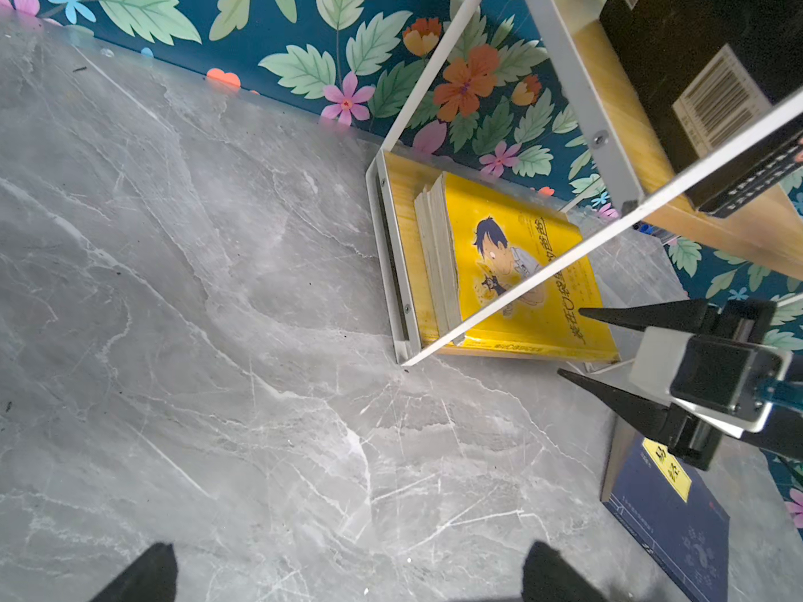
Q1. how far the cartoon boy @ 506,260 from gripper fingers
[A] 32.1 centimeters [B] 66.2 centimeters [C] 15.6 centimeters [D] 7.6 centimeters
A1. [A] 32.1 centimeters

